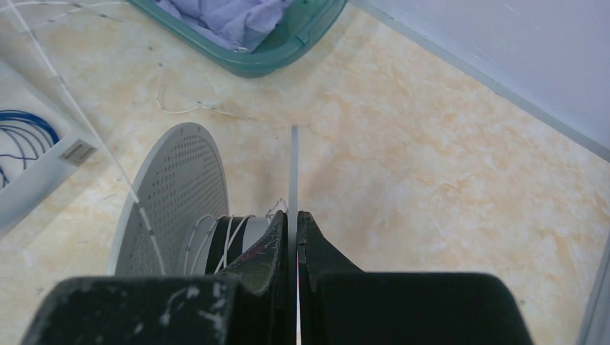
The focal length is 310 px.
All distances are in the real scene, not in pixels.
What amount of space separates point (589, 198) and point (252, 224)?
0.517m

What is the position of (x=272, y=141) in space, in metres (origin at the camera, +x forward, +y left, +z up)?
(0.407, 0.042, 0.044)

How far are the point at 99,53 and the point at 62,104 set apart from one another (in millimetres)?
82

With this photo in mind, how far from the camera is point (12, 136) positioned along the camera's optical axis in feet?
1.192

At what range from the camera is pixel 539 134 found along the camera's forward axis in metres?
0.461

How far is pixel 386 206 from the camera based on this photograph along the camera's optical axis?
40.7 centimetres

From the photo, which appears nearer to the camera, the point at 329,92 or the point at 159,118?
the point at 159,118

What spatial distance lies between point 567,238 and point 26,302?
67.6 centimetres

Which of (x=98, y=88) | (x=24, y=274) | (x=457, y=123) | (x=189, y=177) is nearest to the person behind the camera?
(x=189, y=177)

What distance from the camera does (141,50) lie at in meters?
0.411

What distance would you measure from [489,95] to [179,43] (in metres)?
0.455

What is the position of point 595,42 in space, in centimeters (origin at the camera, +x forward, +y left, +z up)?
(37.7, -35.5, 16.2)

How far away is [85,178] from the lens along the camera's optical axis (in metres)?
0.368

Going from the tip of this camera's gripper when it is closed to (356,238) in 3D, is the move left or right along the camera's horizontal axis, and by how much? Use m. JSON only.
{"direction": "right", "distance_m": 0.069}

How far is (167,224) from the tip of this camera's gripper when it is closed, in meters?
0.064

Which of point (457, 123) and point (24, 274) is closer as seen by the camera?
point (24, 274)

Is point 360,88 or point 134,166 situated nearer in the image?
point 134,166

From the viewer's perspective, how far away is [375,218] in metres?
0.401

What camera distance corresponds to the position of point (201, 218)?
0.192 m

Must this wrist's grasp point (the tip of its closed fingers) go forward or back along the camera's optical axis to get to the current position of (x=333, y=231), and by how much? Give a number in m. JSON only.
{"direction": "forward", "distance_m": 0.242}

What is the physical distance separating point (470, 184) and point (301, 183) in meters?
0.237

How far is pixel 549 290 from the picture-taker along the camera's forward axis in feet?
1.345

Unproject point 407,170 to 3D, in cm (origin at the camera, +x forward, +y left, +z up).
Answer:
(42.1, -13.9, 0.5)

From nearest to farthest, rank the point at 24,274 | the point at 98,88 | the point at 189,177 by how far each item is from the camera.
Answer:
the point at 189,177, the point at 24,274, the point at 98,88

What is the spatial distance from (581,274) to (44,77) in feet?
2.471

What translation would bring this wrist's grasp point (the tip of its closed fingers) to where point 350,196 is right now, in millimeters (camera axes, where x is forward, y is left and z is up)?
(255, -63, -8)

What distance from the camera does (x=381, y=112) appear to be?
17.15 inches
